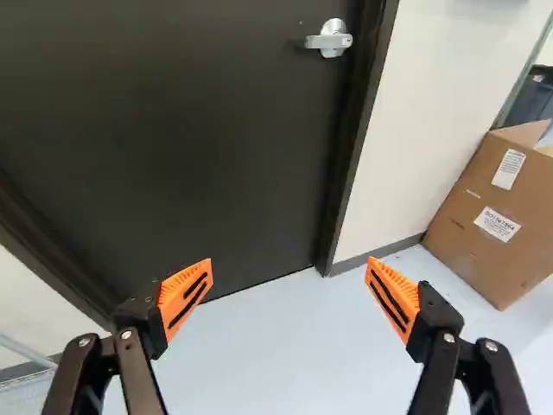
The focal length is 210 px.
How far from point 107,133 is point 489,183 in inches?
53.81

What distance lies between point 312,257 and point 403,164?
61.2 cm

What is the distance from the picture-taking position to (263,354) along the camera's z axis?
850 millimetres

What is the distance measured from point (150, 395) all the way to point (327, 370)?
2.992ft

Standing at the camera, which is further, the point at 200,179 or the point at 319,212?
the point at 319,212

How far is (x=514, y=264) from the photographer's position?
2.776 ft

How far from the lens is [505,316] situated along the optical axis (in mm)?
940

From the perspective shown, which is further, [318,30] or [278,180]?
[278,180]

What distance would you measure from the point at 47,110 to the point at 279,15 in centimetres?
55.0

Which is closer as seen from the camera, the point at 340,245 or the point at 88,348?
the point at 88,348

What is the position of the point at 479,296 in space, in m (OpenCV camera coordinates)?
(0.983, 0.400, 1.015)

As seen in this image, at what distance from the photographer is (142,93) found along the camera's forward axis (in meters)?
0.478

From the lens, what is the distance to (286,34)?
0.489 m

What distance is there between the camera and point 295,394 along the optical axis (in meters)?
0.737

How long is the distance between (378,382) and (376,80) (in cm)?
100.8

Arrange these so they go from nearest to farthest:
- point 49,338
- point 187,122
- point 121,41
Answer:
point 121,41
point 187,122
point 49,338

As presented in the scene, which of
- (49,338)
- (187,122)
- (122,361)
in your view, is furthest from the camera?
(49,338)

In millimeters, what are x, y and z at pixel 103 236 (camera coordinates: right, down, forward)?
(-569, 63, 647)

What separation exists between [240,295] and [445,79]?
118.1 cm

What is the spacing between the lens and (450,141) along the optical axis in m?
0.831

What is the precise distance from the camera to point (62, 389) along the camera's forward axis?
0.079 m

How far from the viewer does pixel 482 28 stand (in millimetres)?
582

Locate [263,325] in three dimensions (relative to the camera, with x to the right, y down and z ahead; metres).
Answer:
(-0.089, 0.497, 0.939)
